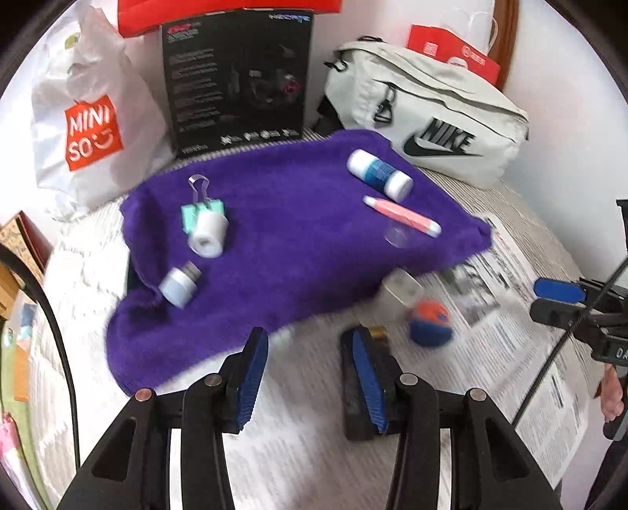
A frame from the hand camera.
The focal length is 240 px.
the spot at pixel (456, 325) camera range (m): 0.183
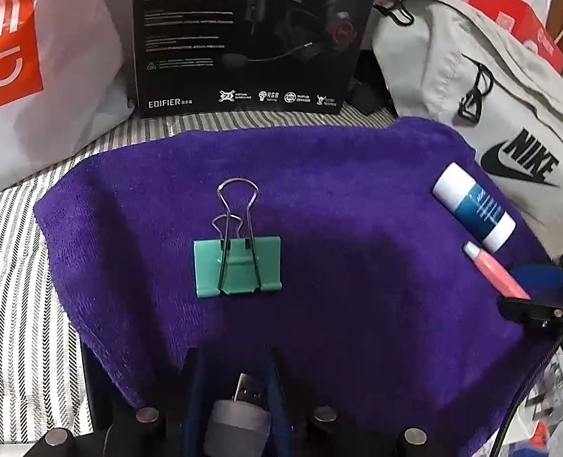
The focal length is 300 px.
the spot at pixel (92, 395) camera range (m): 0.073
